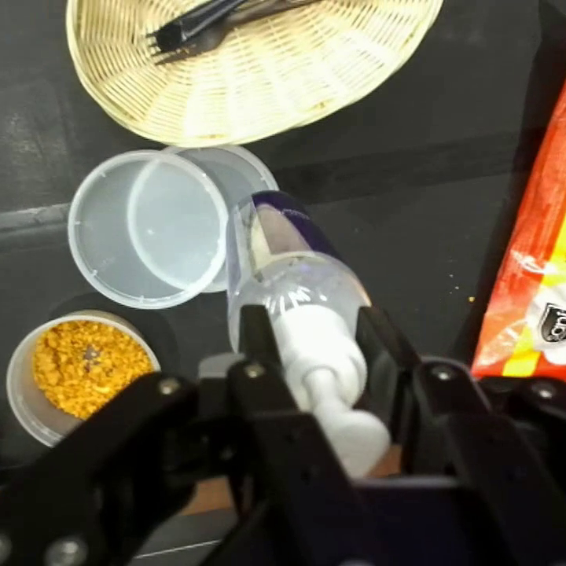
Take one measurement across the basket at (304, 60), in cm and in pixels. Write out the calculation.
True size ≈ 19.2 cm
Edge pixels: (77, 73), (391, 73)
Apparent size = 391 - 77 = 314 px
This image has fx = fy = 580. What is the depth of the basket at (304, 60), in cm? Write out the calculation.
Depth = focal length * true size / apparent size = 580 * 19.2 / 314 = 35.5 cm
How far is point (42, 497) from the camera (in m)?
0.087
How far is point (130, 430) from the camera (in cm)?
10.3
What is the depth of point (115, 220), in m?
0.424
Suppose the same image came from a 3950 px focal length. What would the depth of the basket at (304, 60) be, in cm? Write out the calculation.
Depth = focal length * true size / apparent size = 3950 * 19.2 / 314 = 241.5 cm
